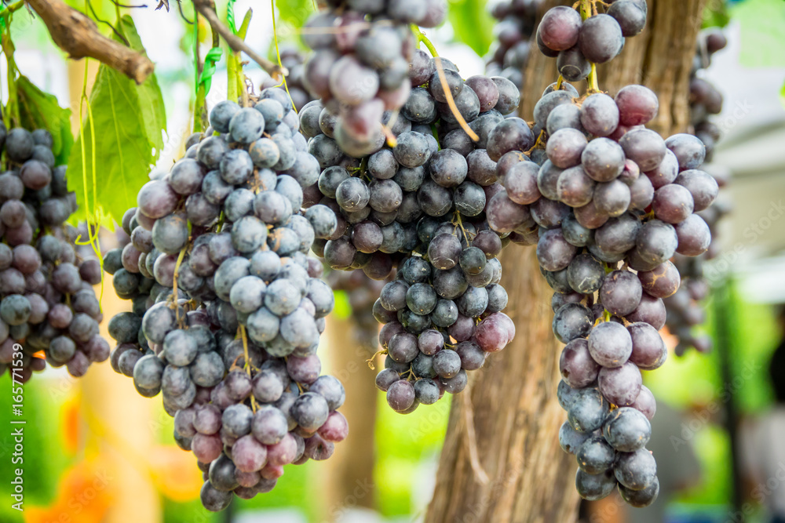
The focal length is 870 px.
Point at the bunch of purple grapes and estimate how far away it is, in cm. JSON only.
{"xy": [605, 260], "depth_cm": 39.0}
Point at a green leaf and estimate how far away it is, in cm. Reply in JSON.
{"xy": [117, 140], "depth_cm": 51.0}
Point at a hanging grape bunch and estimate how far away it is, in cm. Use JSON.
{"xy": [233, 302], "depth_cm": 37.0}
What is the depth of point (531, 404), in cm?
61.3
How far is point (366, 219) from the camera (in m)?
0.425
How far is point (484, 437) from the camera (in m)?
0.623
